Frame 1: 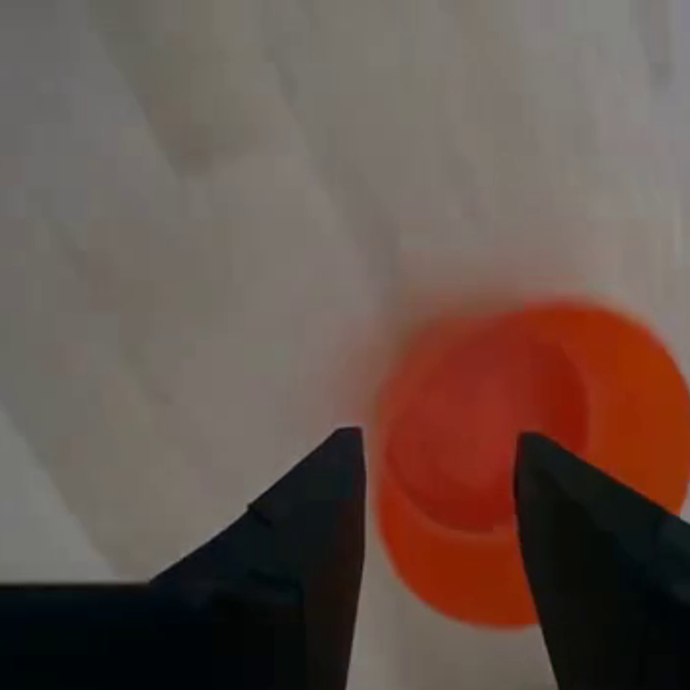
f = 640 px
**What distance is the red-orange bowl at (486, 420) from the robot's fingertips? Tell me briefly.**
14.9 centimeters from the fingertips.

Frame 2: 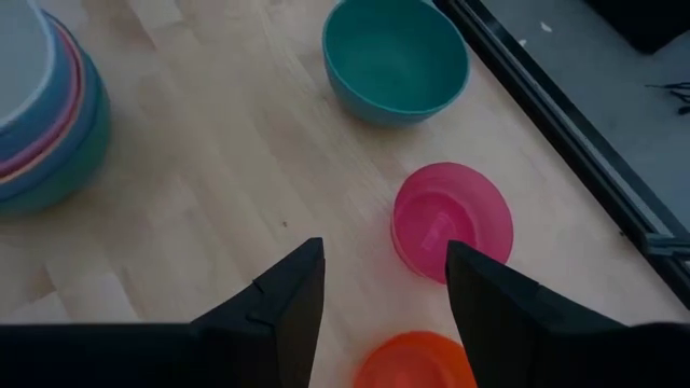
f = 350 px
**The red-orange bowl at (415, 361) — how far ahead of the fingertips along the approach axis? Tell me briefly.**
About 15.0 centimeters along the axis.

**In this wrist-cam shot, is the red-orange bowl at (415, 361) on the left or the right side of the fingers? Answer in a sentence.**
Pretty sure it's right.

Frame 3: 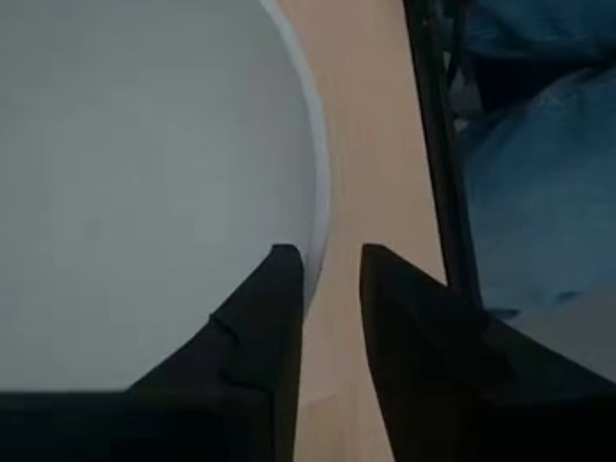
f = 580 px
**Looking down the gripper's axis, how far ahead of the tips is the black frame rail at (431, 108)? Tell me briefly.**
Roughly 22.3 centimeters ahead of the tips.

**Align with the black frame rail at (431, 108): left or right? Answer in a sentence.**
The answer is right.

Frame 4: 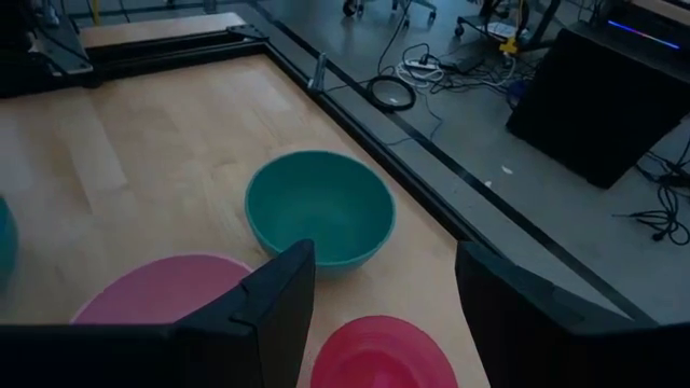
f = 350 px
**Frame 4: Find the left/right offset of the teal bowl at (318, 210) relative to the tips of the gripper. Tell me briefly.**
Probably 4.6 centimeters left.

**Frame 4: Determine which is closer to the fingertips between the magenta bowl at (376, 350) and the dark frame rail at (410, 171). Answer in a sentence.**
The magenta bowl is nearer.

